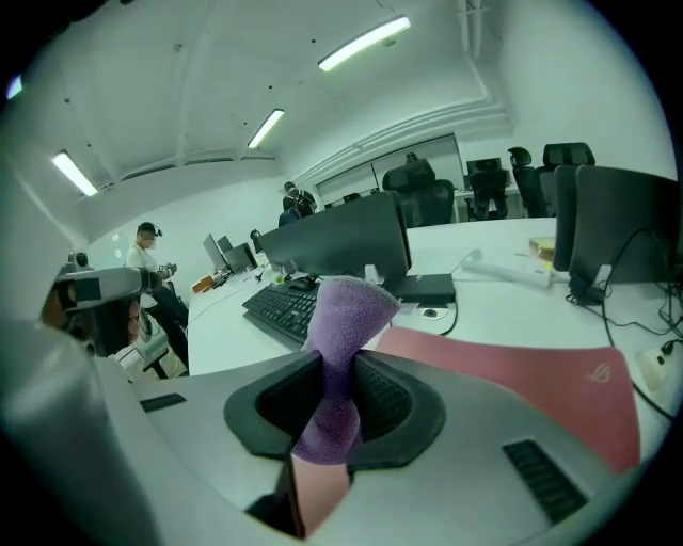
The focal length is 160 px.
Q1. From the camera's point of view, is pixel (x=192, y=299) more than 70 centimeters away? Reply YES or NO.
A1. YES

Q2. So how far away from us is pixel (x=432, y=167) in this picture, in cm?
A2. ~252.2 centimeters

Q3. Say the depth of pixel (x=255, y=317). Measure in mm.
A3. ~487 millimeters

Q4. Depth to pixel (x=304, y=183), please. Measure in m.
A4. ~4.232 meters

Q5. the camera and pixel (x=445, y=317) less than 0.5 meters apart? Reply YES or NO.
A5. YES

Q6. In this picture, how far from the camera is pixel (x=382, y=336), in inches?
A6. ~11.6 inches

